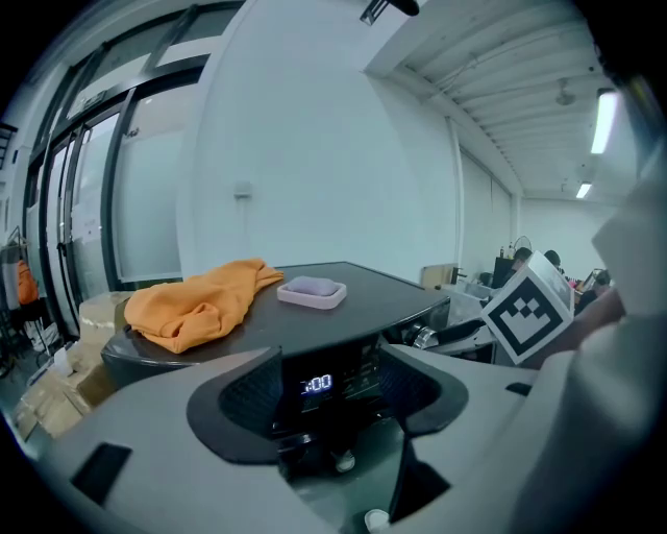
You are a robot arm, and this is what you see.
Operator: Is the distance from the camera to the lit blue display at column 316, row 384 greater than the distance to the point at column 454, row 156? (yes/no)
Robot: no
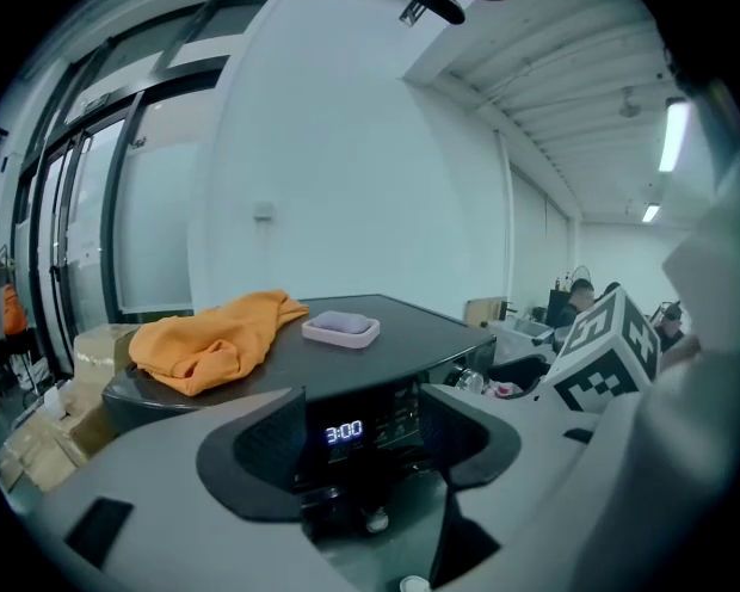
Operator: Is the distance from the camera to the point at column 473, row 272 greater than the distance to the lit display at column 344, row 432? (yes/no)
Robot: yes
